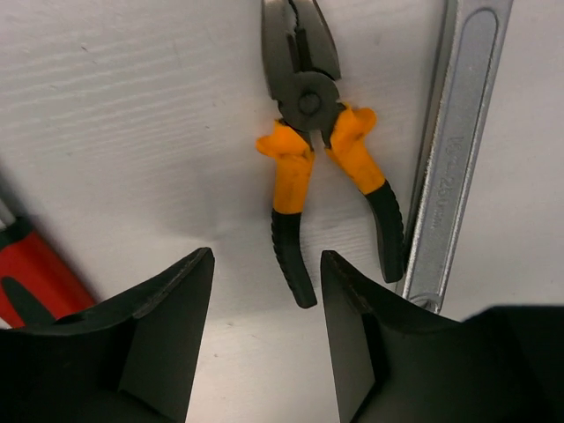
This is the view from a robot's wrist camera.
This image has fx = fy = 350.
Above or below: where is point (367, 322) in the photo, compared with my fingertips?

below

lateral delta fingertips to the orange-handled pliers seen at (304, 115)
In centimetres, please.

1.4 cm right

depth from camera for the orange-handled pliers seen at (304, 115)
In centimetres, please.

~12.1 cm

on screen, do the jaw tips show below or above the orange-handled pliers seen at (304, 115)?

below

